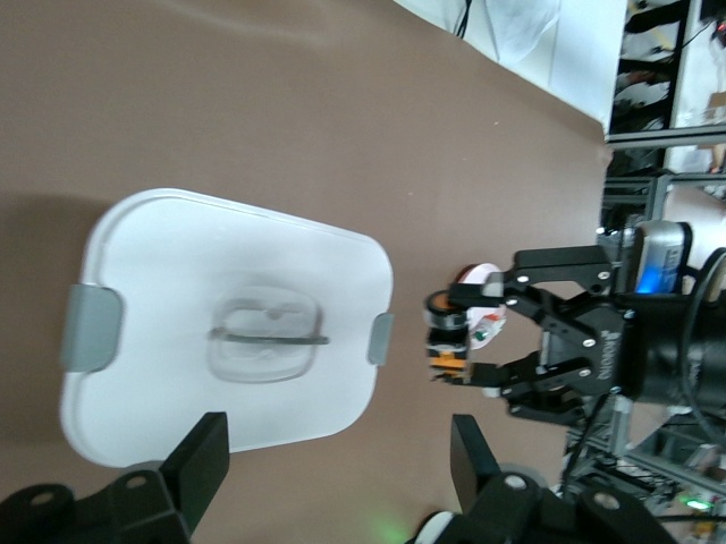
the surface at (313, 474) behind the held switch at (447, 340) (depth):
38 centimetres
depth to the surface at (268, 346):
43 centimetres
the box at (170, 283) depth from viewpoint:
36 centimetres
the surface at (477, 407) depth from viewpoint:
100 centimetres
